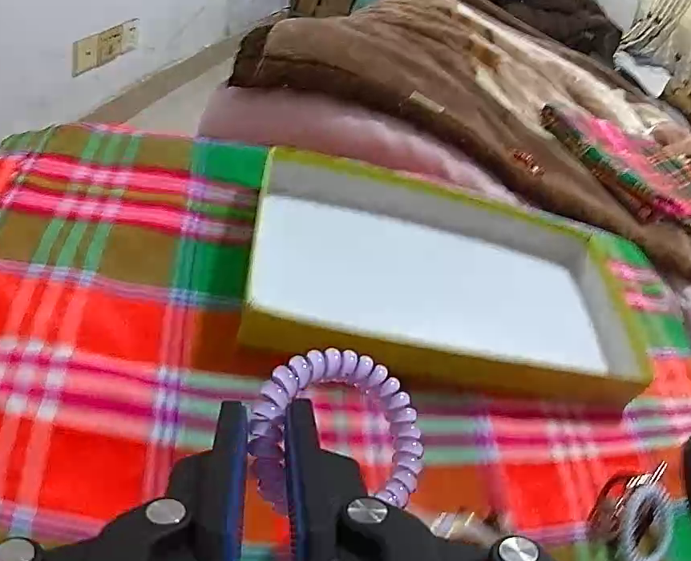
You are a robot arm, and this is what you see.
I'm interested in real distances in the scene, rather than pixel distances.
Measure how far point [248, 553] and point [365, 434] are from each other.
Approximately 8.3 cm
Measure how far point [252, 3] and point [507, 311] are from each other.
Approximately 187.6 cm
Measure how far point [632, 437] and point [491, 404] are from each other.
Approximately 12.5 cm
